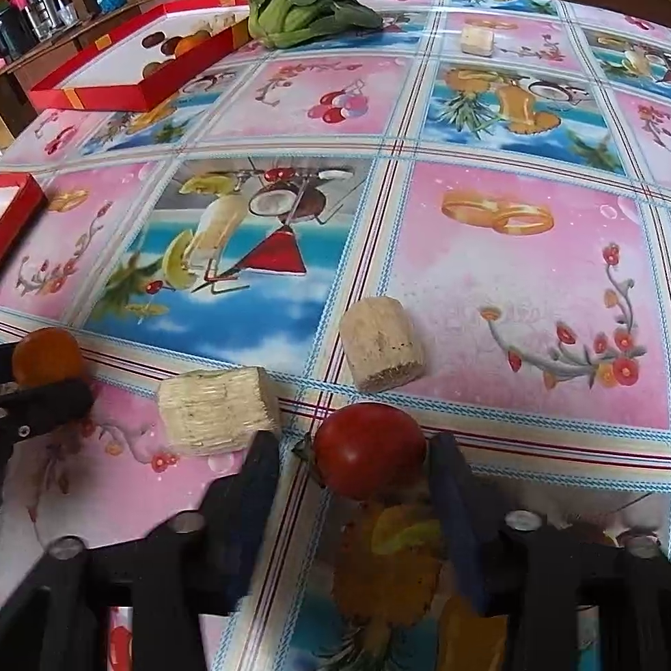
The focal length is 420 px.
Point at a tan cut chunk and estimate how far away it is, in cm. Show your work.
Pixel: (383, 352)
Opposite edges: (345, 355), (413, 330)
Apparent span = √((413 − 345)² + (355 − 330)²) = 72 px
True span ≈ 2.4 cm
Depth = focal length × true span ÷ apparent span = 420 × 2.4 ÷ 72 = 14.0 cm
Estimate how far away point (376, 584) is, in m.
0.114
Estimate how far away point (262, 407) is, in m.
0.124
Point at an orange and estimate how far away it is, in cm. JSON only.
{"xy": [50, 354], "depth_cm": 14.4}
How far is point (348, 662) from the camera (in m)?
0.100
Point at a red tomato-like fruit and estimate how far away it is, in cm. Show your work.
Pixel: (368, 447)
Opposite edges: (317, 468), (419, 427)
Apparent span = √((419 − 317)² + (468 − 427)²) = 110 px
True span ≈ 3.1 cm
Depth = focal length × true span ÷ apparent span = 420 × 3.1 ÷ 110 = 11.8 cm
